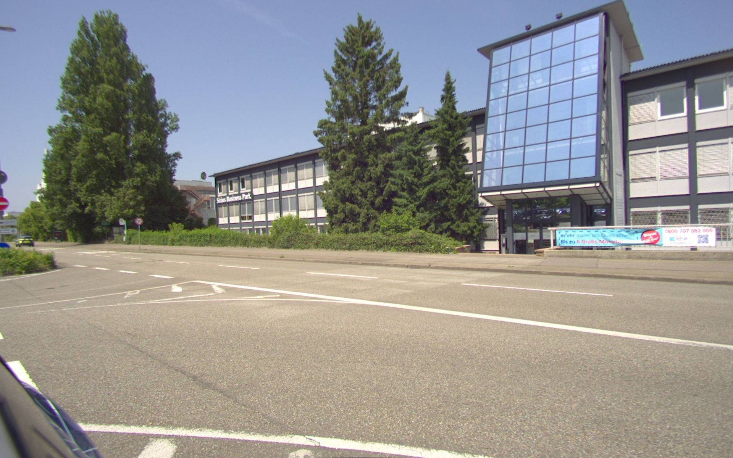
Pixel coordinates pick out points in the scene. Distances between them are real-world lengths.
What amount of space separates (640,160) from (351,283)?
22.3 m

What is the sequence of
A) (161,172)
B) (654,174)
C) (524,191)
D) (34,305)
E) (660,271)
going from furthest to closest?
(161,172)
(654,174)
(524,191)
(660,271)
(34,305)

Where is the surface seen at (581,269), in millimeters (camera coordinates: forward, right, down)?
(12583, 7297, 1334)

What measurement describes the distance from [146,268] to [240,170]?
3729 centimetres

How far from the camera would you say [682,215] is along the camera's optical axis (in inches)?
883

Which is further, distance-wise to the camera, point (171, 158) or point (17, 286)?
point (171, 158)

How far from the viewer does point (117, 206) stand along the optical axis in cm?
5091

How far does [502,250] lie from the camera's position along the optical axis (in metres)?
25.3

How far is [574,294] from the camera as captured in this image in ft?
27.4

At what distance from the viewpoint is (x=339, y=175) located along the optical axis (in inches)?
1138

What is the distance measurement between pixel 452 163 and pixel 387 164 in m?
4.75

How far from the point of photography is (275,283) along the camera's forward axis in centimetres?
1170

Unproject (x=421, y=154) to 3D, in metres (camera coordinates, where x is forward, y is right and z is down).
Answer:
(24.98, 3.98, -4.69)

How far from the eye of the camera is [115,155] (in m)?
52.0

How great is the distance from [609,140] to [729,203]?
7.34 metres

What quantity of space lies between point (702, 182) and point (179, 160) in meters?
70.9

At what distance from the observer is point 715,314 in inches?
246

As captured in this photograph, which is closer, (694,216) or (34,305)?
(34,305)

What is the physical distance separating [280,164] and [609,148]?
3593 cm

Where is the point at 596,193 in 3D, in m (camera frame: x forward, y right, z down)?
(19.76, 12.25, -1.74)

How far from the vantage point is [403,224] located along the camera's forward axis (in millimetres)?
21558

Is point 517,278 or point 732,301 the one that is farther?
point 517,278

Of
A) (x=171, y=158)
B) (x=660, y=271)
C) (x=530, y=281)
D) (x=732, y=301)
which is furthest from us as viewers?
(x=171, y=158)
